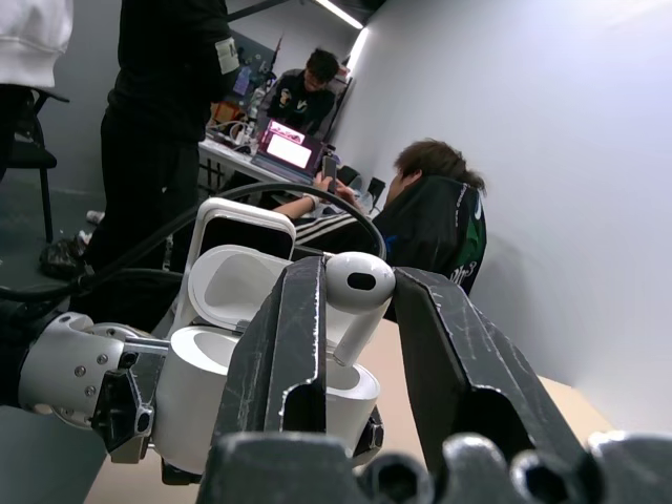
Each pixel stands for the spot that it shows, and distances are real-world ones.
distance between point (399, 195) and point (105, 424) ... 0.980 m
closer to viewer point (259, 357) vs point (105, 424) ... point (259, 357)
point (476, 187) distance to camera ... 1.107 m
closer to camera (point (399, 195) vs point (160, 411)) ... point (160, 411)
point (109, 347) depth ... 0.234 m
